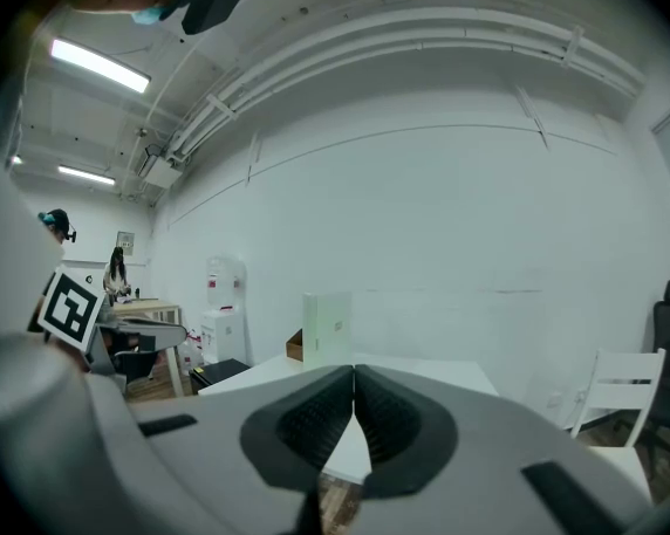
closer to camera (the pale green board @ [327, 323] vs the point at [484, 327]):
The pale green board @ [327, 323]
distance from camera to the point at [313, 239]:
1.192 m
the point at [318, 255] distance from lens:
1.163 m
